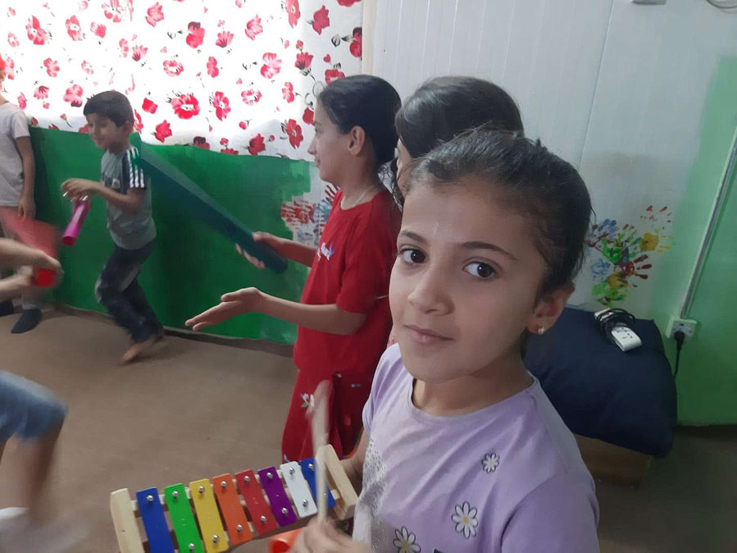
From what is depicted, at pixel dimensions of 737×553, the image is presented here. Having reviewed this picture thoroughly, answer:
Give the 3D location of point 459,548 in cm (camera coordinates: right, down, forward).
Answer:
(10, 29, 55)

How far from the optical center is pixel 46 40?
2145 millimetres

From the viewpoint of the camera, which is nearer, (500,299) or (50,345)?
(500,299)

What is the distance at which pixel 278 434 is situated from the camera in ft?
6.09

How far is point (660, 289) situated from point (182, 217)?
1920 mm

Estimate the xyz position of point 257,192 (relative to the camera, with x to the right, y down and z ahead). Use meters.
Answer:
(-0.45, -0.34, 2.10)

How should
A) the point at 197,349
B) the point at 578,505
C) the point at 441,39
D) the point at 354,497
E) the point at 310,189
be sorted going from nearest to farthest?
the point at 578,505
the point at 354,497
the point at 441,39
the point at 310,189
the point at 197,349

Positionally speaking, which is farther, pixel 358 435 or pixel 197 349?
pixel 197 349

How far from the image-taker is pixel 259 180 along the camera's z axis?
208 cm

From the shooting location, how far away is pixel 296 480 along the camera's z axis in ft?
3.16

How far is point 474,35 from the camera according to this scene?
168cm

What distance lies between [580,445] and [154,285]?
192cm

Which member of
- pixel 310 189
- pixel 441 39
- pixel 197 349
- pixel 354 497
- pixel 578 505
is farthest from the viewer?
pixel 197 349

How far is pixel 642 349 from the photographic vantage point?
164 centimetres

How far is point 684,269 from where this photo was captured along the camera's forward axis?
1.78 m

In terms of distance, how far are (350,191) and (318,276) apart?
21 centimetres

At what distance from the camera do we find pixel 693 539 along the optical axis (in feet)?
5.01

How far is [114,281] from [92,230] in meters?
0.38

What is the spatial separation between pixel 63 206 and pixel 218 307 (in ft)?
6.19

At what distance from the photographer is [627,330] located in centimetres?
167

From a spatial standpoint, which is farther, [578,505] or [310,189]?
[310,189]

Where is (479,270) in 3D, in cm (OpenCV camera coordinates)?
(11, -1, 52)

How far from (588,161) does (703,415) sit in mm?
1066
